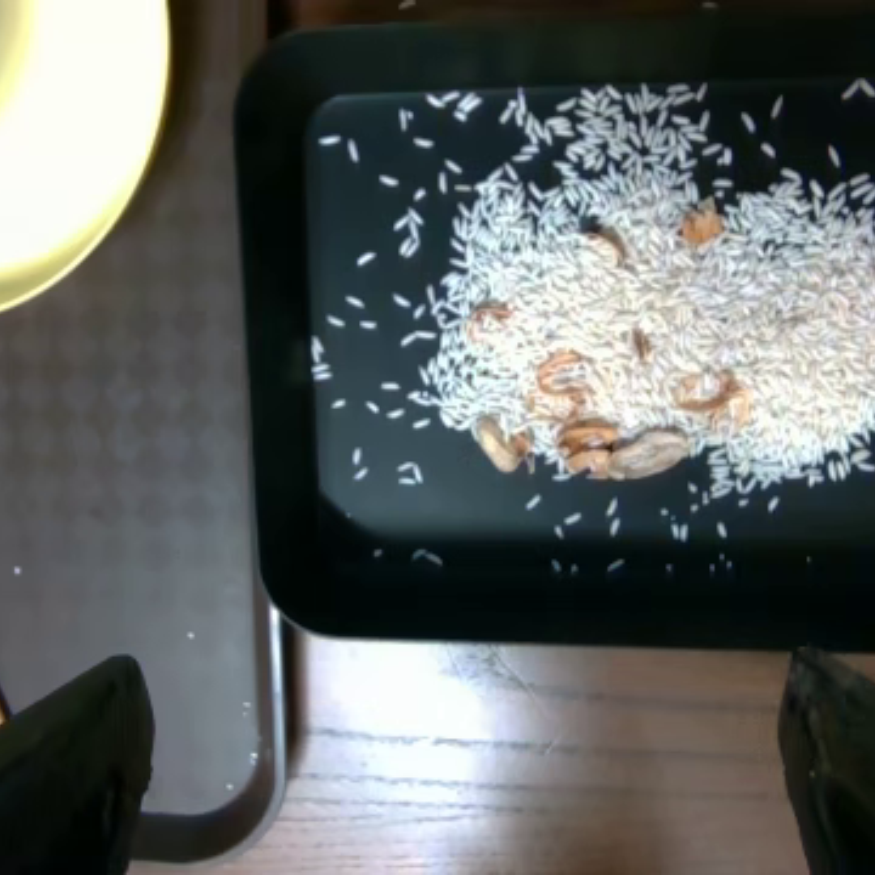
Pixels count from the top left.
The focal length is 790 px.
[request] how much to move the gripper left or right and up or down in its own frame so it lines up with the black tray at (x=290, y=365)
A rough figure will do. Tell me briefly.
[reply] It's 6 centimetres left and 2 centimetres down.
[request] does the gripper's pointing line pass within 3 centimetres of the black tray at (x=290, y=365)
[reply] nope
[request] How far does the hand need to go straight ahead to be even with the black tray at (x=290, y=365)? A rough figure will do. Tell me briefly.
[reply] 19 centimetres or so.
